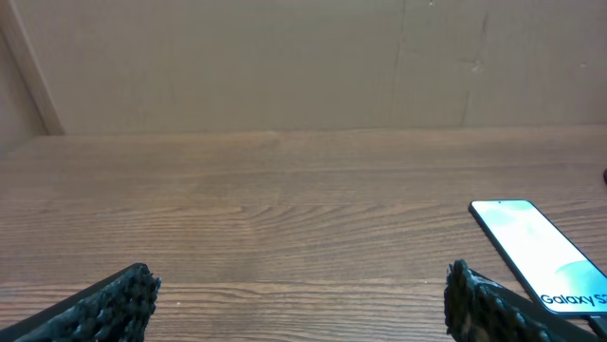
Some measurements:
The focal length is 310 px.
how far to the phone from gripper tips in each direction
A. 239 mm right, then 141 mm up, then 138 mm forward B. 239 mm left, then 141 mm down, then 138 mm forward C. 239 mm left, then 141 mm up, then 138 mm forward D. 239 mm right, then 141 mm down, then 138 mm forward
D. 239 mm right, then 141 mm down, then 138 mm forward
